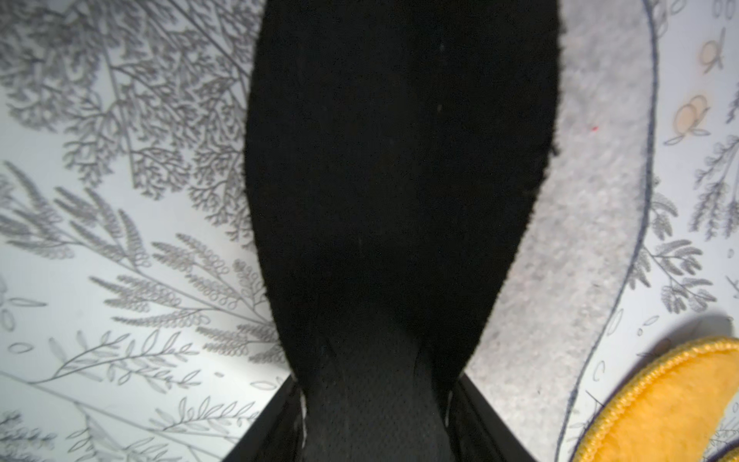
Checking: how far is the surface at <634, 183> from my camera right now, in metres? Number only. 0.099
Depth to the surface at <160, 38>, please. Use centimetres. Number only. 6.8
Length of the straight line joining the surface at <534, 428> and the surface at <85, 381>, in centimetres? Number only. 18.6
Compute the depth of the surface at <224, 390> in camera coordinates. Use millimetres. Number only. 97
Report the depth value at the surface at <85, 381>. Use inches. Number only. 3.5
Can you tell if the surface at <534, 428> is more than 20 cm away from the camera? no
